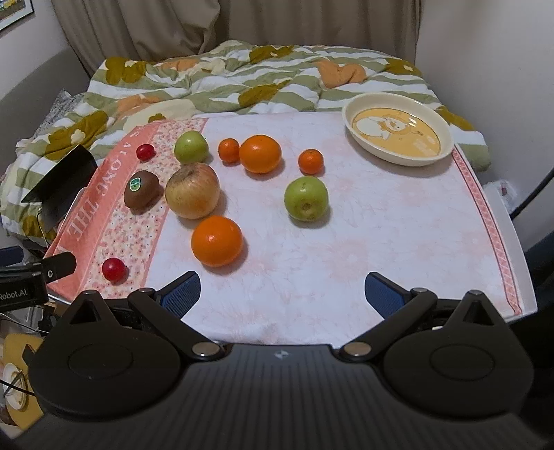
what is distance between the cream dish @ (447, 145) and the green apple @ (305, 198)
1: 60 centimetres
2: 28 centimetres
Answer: 2
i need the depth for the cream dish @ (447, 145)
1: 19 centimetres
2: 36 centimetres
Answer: 2
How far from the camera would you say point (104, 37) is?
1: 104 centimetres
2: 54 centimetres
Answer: 1
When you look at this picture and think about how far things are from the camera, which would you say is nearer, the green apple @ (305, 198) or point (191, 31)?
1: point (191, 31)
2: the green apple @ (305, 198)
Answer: 2
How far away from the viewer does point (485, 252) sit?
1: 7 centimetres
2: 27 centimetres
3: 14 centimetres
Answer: 2
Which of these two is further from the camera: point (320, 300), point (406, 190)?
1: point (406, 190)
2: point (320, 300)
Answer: 1
